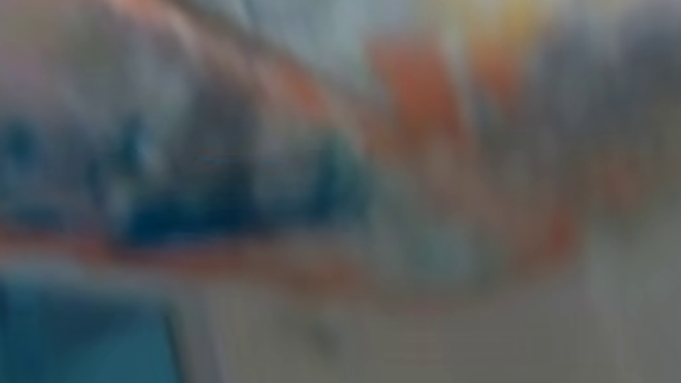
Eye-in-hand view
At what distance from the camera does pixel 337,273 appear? 137.7 centimeters.
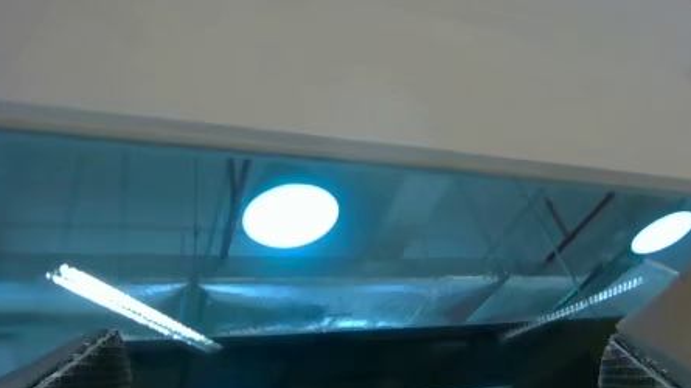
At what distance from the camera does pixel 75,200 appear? 223.1 centimeters.
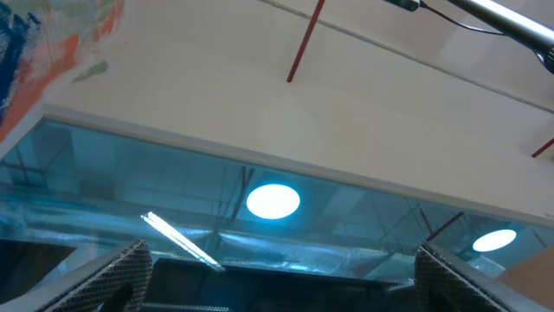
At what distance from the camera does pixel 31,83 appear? 88.8 centimeters.
